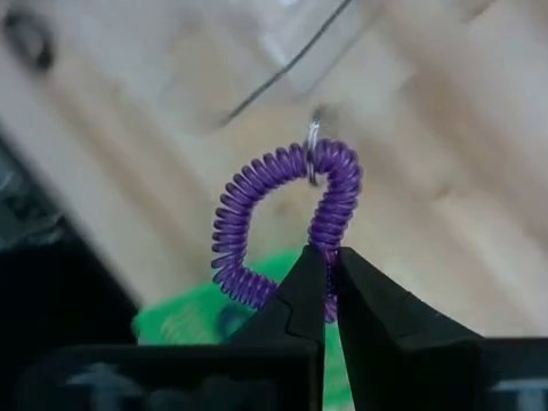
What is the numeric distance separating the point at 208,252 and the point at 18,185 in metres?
0.19

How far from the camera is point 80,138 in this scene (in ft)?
1.16

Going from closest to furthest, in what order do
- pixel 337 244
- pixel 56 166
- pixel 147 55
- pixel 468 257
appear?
pixel 337 244
pixel 468 257
pixel 147 55
pixel 56 166

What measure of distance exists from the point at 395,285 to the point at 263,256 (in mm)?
235

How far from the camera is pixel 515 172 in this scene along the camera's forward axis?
0.741 ft

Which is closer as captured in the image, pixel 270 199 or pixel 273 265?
pixel 273 265

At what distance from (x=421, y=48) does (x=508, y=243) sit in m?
0.14

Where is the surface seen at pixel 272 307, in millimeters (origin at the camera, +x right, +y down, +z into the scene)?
(0, 19, 69)

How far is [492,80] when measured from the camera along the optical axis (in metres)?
0.22

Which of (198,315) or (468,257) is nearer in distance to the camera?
(468,257)

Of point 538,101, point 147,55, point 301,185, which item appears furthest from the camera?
point 147,55

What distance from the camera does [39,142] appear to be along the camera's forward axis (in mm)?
374

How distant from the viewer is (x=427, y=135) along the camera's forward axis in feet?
0.79

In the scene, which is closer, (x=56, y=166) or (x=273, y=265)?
(x=273, y=265)

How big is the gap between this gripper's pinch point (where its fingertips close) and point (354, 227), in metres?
0.17

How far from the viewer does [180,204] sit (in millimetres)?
329

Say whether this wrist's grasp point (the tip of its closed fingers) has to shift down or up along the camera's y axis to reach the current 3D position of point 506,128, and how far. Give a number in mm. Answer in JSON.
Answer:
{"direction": "up", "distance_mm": 67}

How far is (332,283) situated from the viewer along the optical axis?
0.09m

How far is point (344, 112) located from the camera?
0.26m

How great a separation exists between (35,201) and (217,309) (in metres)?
0.20

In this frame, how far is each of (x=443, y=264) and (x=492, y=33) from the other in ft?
0.50

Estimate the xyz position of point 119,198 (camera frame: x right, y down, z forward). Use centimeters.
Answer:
(-14.2, -0.7, 35.3)

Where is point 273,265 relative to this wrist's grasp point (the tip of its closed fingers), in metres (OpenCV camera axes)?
(-0.018, 0.022, 0.147)

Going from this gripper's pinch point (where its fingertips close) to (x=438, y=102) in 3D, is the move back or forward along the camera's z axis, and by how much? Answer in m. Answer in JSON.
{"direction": "forward", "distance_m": 0.127}

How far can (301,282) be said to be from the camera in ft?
0.26

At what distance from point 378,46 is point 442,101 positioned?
0.182 ft

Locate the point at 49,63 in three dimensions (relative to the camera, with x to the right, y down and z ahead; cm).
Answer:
(-20.2, -12.8, 34.8)
